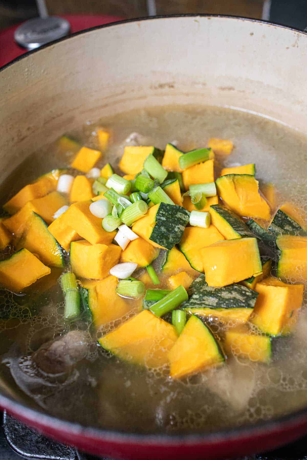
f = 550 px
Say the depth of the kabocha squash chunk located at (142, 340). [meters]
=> 0.364
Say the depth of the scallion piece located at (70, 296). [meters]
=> 0.396
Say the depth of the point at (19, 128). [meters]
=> 0.492
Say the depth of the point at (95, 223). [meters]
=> 0.413
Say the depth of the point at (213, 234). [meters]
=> 0.408
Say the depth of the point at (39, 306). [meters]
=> 0.398
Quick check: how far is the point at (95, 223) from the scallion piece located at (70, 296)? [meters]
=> 0.058
